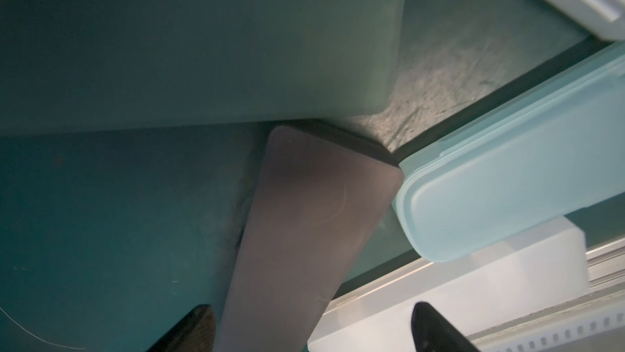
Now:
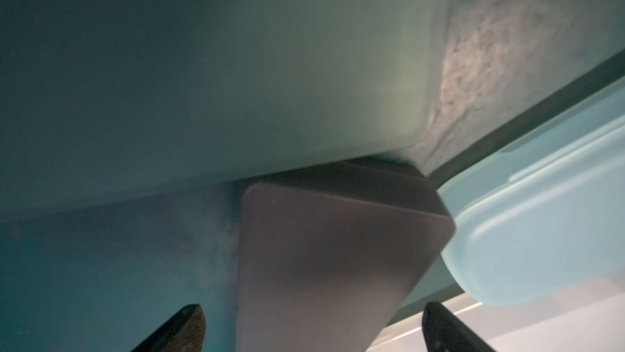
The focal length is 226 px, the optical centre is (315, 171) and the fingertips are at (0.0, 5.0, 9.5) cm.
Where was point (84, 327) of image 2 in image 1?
[84, 268]
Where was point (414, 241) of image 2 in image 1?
[374, 184]
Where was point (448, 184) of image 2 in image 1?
[404, 160]
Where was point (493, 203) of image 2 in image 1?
[431, 173]
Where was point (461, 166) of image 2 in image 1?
[413, 149]
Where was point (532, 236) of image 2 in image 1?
[455, 198]
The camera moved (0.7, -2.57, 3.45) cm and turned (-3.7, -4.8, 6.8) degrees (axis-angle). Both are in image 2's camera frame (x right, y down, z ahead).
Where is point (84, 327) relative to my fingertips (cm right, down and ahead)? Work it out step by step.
Match in image 1: (84, 268)
Lens distortion: small
With the camera's turn undone = (84, 268) rotated by (3.7, 4.8, -6.8) degrees = (136, 268)
Shift in y = 268 − 327 = -59 px
Pixels from centre = 268 − 171 = 97 px
Depth = (focal length × move down − pixels from centre × move ahead) ÷ shift = (226 × (-2.57) − 97 × 3.45) ÷ (-59) = (-580.82 − 334.65) ÷ (-59) = -915.47 ÷ (-59) = 15.5 cm
Right of the camera ≈ -16.0 cm
Down from the camera ≈ 10.0 cm
From the fingertips = (right, down, depth) − fingertips = (-16.0, 10.0, 15.5) − (0.0, 5.0, 9.5) = (-16.0, 5.0, 6.0) cm
If I closed now, would that point be between the fingertips? no
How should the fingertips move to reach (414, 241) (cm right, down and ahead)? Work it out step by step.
Match in image 1: (374, 184)
Lens distortion: small
With the camera's turn undone = (374, 184) rotated by (3.7, 4.8, -6.8) degrees = (395, 161)
Shift in y = 161 − 241 = -80 px
Pixels from centre = 161 − 171 = -10 px
Depth = (focal length × move down − pixels from centre × move ahead) ÷ shift = (226 × (-2.57) − (-10) × 3.45) ÷ (-80) = (-580.82 − (-34.5)) ÷ (-80) = -546.32 ÷ (-80) = 6.8 cm
Right of the camera = (x − centre x) × depth ÷ focal length = (414 − 315) × 6.8 ÷ 226 = 3.0 cm
Down from the camera = (y − centre y) × depth ÷ focal length = (241 − 171) × 6.8 ÷ 226 = 2.1 cm
From the fingertips = (right, down, depth) − fingertips = (3.0, 2.1, 6.8) − (0.0, 5.0, 9.5) = (3.0, -2.9, -2.7) cm
If I closed now, would that point be between the fingertips? no
